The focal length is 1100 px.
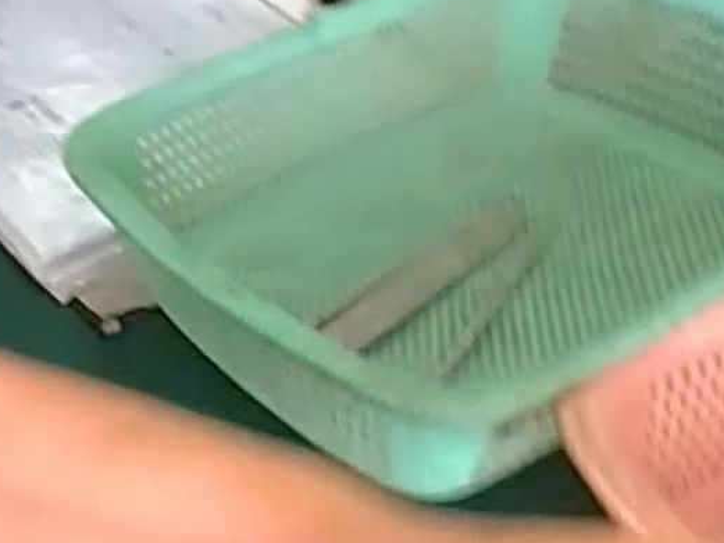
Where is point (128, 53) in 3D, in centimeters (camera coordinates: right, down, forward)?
(-12.8, -12.0, 59.7)

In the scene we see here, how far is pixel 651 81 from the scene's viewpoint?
21.47 inches

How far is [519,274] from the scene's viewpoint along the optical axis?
48.6cm

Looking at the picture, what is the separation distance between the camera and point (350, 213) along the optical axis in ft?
1.722

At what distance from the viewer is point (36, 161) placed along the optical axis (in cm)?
50.9

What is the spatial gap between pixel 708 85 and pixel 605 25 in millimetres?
54

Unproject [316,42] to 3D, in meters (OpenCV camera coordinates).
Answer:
(-0.022, -0.101, 0.499)

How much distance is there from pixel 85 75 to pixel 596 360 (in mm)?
347

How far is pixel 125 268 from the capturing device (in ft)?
1.498

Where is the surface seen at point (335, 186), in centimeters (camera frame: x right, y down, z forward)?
(-1.4, -3.9, 52.7)

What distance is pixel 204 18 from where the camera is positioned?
62.1 cm

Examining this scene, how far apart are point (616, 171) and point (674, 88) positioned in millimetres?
43

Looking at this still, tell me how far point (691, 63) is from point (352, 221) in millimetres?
160

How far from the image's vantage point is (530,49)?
57.9 centimetres

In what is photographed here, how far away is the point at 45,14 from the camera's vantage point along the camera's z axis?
2.022 ft

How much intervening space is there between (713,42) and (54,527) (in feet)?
1.276

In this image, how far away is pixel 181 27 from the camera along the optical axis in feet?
2.015
